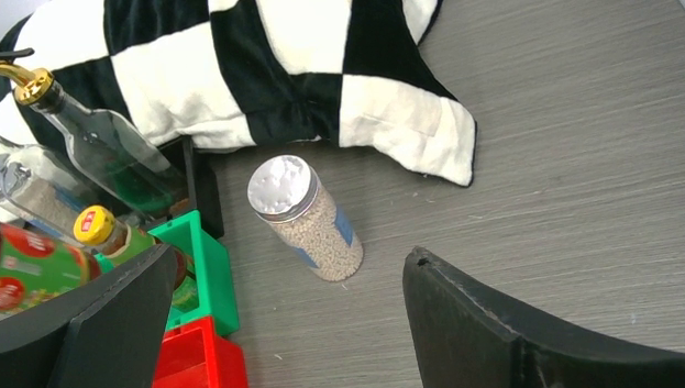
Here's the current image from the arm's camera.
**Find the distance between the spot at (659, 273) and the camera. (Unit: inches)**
16.0 in

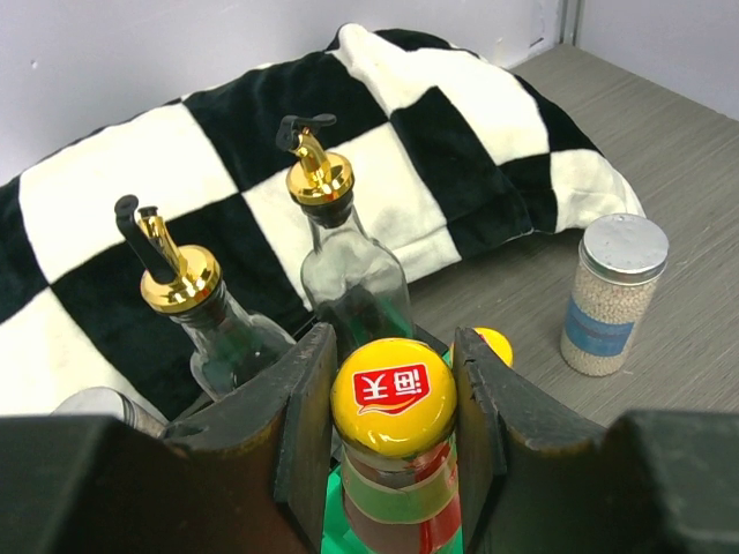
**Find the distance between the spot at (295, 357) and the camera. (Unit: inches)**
4.6 in

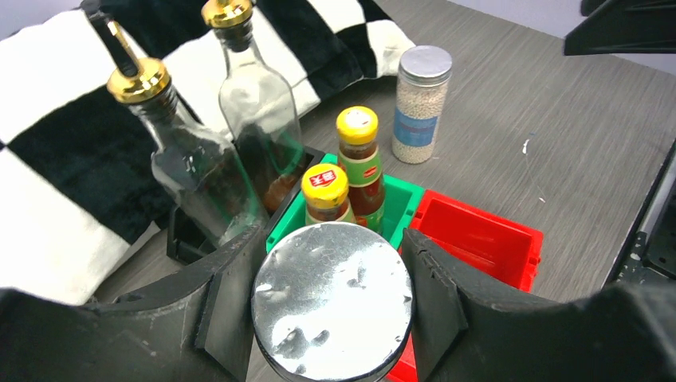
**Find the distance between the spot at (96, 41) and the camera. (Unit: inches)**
13.6 in

